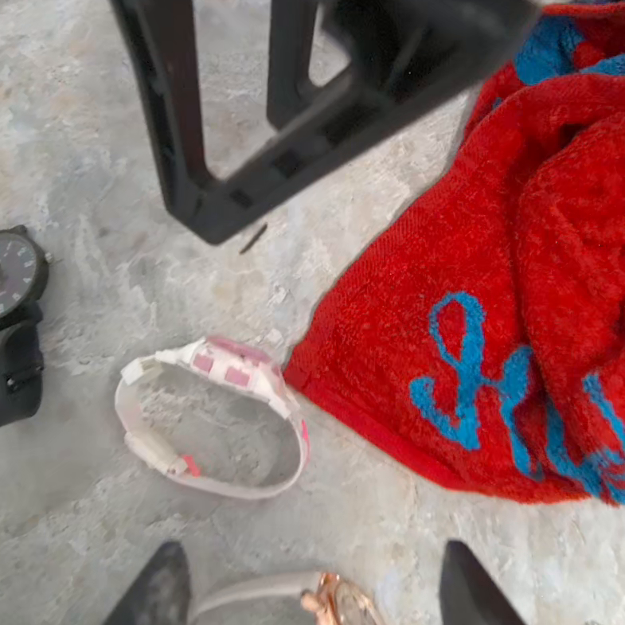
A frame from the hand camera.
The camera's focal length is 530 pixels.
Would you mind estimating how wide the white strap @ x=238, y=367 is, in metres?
~0.064 metres

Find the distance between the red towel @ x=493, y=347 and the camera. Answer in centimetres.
~19.3 centimetres

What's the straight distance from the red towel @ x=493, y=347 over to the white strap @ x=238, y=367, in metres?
~0.092 metres

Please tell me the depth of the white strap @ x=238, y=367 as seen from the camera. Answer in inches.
~7.5 inches

